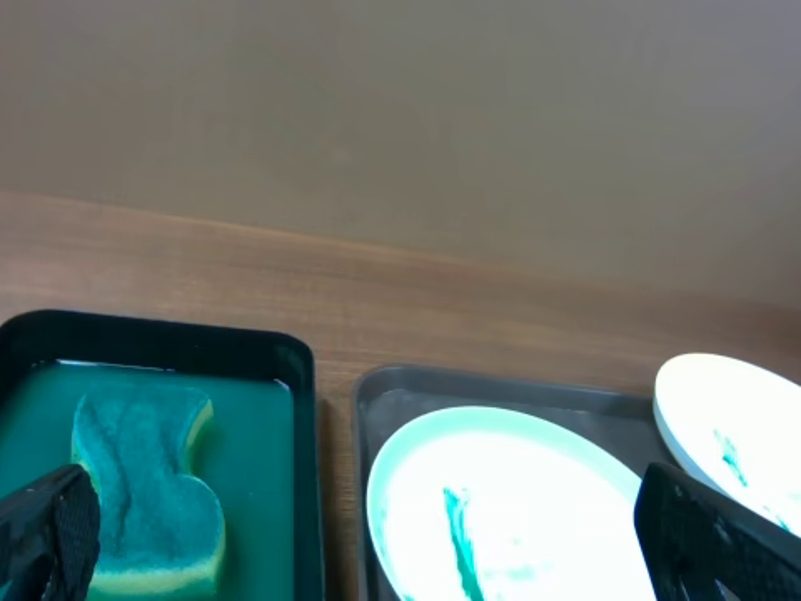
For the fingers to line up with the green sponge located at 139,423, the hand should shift 0.119 m to the left.
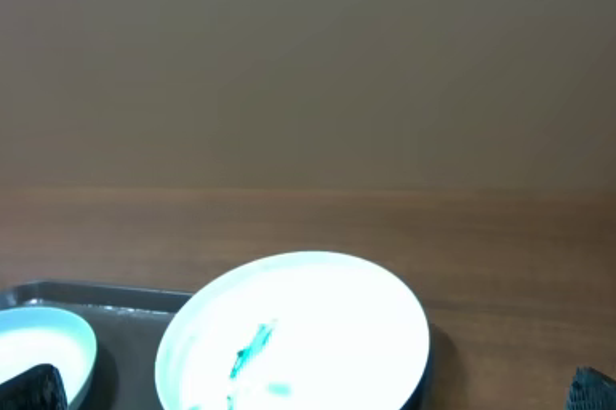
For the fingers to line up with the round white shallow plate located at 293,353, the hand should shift 0.017 m to the left.
